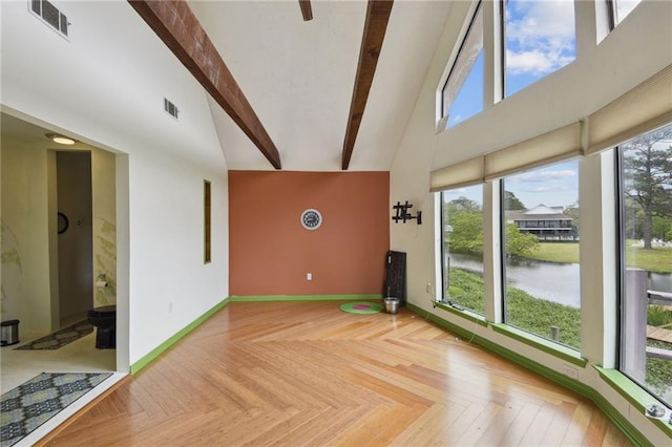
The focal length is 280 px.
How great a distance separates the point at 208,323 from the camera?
4.13 metres

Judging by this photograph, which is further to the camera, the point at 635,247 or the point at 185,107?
the point at 185,107

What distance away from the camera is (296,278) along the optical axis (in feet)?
18.0

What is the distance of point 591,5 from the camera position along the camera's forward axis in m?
2.15

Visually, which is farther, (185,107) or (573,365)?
(185,107)

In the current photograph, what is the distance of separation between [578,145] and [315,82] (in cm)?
317

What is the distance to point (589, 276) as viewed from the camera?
221 centimetres

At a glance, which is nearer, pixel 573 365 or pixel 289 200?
pixel 573 365

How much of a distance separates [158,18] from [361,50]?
141 centimetres

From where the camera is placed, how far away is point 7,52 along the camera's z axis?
1526 millimetres

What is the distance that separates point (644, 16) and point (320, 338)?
12.9ft

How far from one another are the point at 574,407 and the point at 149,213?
416 cm

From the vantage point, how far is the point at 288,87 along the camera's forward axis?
4.01 meters

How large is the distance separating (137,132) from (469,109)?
3.79 meters

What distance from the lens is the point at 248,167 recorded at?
533 cm

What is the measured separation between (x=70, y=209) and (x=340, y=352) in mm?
4656

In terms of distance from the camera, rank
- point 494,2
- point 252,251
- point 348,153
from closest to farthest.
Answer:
point 494,2, point 348,153, point 252,251

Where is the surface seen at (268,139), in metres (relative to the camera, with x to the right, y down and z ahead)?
(-1.03, -1.28, 4.22)

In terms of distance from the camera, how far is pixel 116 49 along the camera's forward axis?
2.25 m

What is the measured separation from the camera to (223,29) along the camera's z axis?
11.2 feet

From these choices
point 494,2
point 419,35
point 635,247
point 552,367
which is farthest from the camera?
point 419,35

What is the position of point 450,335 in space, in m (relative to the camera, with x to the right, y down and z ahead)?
(1.49, 1.45, 3.60)

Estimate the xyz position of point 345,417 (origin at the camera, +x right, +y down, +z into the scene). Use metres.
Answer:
(0.07, 1.42, 2.04)
